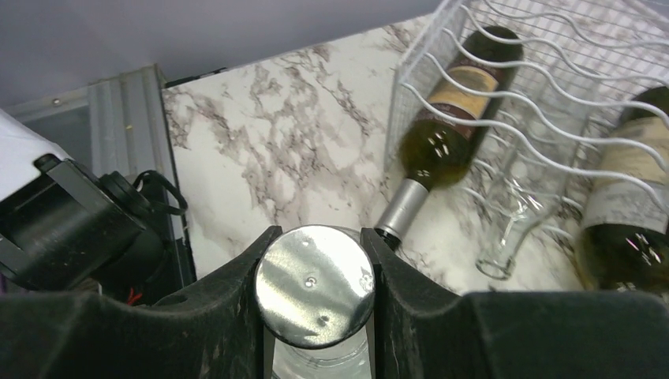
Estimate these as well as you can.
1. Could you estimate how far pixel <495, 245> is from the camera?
310 mm
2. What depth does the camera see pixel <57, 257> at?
214 mm
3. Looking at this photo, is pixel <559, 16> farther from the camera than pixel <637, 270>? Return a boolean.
true
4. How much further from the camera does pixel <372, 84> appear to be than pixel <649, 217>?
195 mm
